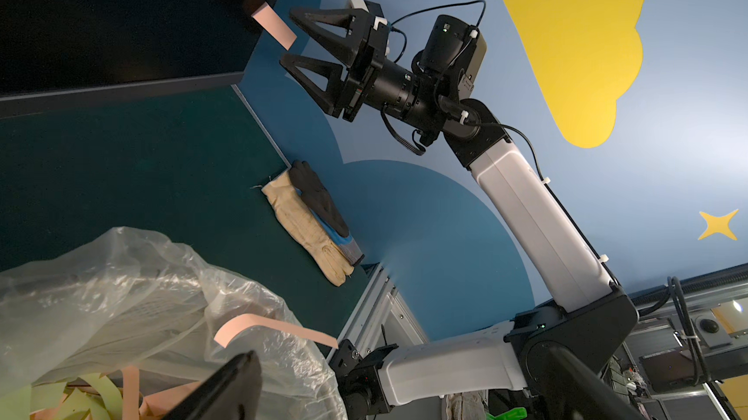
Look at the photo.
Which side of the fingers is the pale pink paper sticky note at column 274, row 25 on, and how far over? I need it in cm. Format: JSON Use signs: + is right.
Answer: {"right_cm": -13.5}
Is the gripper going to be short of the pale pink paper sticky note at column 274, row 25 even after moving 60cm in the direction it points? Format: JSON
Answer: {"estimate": false}
